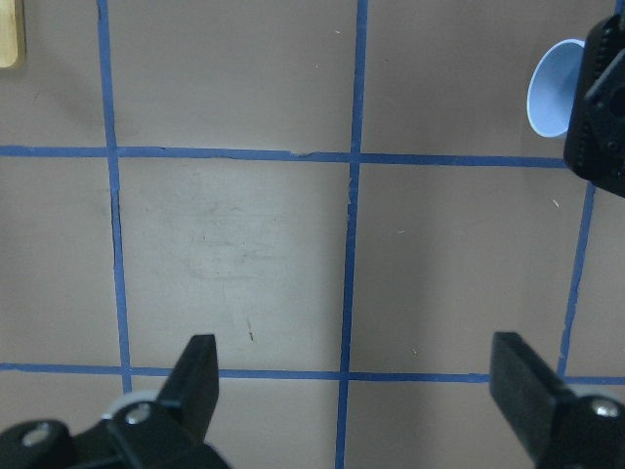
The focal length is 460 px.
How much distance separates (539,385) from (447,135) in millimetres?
369

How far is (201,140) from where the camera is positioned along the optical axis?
0.448 metres

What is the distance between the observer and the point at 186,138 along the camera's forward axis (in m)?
0.447

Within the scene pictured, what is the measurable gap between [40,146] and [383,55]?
34.5 centimetres

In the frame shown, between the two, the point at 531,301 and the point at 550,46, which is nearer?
the point at 550,46

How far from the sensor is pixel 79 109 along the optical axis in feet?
1.446

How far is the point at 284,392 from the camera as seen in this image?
20.02 inches

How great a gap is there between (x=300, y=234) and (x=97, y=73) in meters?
0.248

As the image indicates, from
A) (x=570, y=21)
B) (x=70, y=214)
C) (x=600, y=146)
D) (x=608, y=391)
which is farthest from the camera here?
(x=608, y=391)

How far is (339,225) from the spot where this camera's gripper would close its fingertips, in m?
0.312

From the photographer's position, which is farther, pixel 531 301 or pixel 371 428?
pixel 371 428

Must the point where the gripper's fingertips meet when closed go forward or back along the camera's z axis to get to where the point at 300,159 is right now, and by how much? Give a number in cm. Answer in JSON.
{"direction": "forward", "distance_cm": 29.3}

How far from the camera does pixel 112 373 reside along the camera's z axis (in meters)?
0.502

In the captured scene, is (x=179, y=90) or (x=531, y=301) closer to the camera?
(x=179, y=90)

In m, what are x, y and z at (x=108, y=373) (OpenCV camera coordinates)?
(-0.233, 0.155, 0.502)

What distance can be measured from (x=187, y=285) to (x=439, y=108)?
312 mm

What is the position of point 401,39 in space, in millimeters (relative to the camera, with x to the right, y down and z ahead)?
(76, -181, 428)

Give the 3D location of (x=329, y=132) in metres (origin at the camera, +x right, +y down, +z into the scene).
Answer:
(0.009, -0.098, 0.447)

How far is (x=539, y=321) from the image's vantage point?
0.492 m

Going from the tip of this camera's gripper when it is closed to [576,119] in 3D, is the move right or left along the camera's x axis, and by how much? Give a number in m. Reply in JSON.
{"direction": "right", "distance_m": 0.133}

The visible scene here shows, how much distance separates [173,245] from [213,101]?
5.97 inches

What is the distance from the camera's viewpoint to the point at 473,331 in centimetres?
49.4

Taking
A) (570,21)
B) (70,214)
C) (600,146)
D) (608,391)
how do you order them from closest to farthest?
(600,146) < (570,21) < (70,214) < (608,391)

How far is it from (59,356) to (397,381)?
0.373 metres

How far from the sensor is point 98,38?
42.7 cm

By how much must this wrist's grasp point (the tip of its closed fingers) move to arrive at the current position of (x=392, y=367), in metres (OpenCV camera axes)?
(0.067, 0.110, 0.344)

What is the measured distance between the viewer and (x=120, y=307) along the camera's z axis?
0.485m
